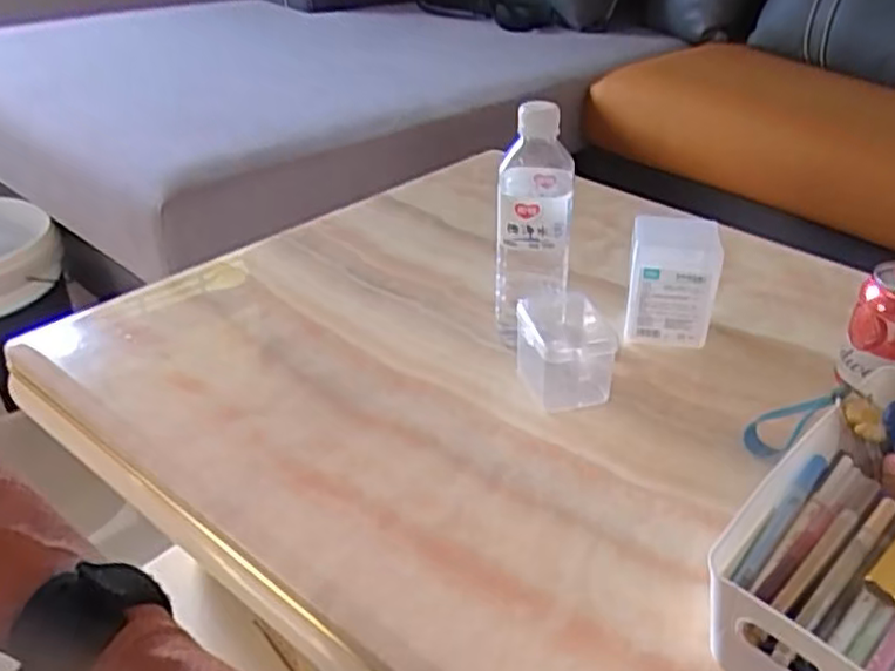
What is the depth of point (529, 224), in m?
0.63
